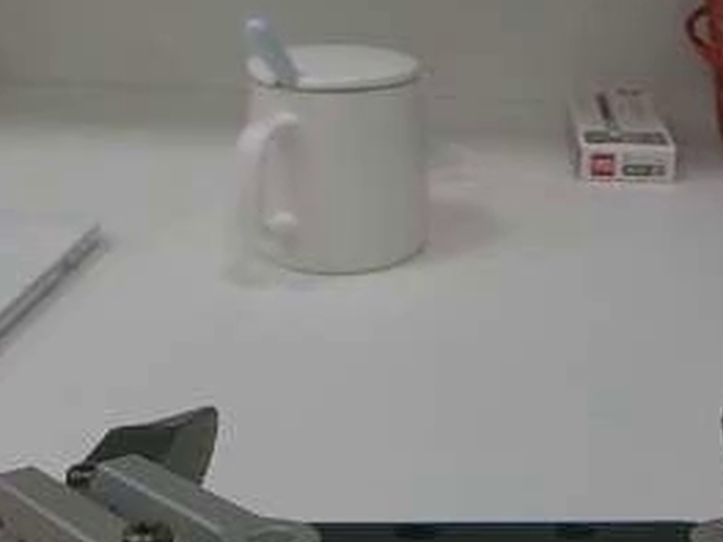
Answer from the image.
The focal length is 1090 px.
Q1. If you measured straight from the small box near (625,141) to the surface at (122,224) with a ruler, what would you get?
[A] 295 cm
[B] 30 cm
[C] 137 cm
[D] 64 cm
A1. B

Q2. If you measured straight from the white mug near (336,155) to the surface at (226,284) with a ruler, what would you get?
[A] 8 cm
[B] 5 cm
A2. A

Q3. If you measured straight from the surface at (705,466) to the surface at (246,243) with a ruler, what would you get?
[A] 44 cm
[B] 17 cm
[C] 27 cm
[D] 71 cm
A3. C

Q4. If you measured straight from the surface at (361,116) to the surface at (257,389) with a ruler, what would you get?
[A] 14 cm
[B] 9 cm
[C] 6 cm
[D] 4 cm
A4. A

